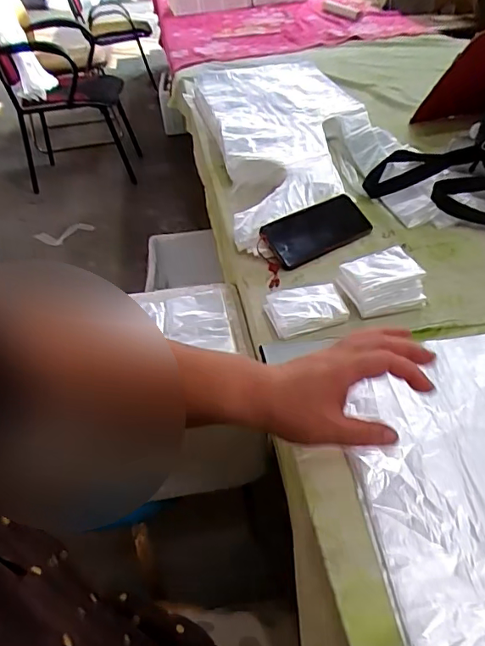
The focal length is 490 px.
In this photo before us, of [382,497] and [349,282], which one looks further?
[349,282]

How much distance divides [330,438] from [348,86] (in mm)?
1131

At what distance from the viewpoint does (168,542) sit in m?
1.051

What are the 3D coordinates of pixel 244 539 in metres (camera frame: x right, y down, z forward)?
(0.005, 0.467, 1.063)

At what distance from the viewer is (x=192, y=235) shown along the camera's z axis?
1.672 meters

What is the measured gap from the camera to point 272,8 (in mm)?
2186

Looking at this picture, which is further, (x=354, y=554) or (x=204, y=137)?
(x=204, y=137)

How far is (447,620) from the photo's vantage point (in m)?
0.350

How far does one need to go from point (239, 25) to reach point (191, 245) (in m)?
1.247

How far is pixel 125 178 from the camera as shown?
251.5 cm

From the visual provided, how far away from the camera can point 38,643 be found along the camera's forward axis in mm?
233

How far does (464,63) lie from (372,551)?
2.909 feet

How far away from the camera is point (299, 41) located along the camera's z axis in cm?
183.2

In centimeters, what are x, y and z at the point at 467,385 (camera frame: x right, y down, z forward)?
(23.1, 6.4, 50.5)

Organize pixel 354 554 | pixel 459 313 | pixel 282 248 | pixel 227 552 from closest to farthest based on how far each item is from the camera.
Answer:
pixel 354 554, pixel 459 313, pixel 282 248, pixel 227 552

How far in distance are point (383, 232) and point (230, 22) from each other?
1838 millimetres

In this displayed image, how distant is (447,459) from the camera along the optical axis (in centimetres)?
44.5

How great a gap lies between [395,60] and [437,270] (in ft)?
3.573

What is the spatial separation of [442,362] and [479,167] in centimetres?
43.4

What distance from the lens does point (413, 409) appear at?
49.6 cm

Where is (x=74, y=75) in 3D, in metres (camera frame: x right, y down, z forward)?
(-0.757, -1.116, 2.218)

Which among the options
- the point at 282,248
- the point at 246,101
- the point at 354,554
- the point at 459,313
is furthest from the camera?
the point at 246,101

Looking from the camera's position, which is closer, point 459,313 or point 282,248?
point 459,313
